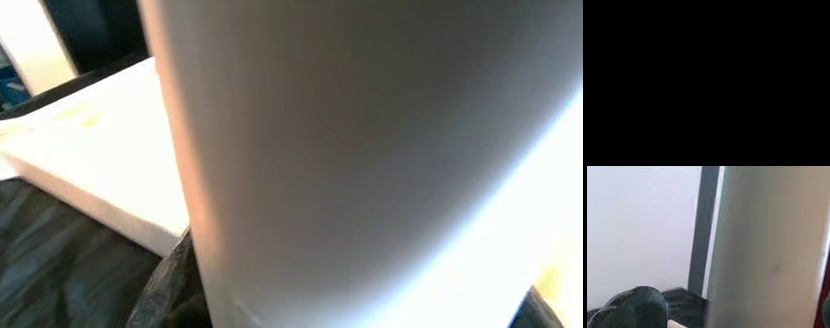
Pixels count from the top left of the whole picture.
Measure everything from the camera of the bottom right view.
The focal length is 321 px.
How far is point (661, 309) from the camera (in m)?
0.096
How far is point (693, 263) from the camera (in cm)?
93.3
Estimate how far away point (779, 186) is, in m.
0.082
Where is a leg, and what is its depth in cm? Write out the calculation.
Pixel: (773, 287)
Edge pixels: (714, 278), (819, 293)
Apparent span = sqrt((819 - 714)^2 + (293 - 278)^2) = 106 px
Actual span: about 3.1 cm
Depth = focal length * actual span / apparent span = 321 * 3.1 / 106 = 9.4 cm
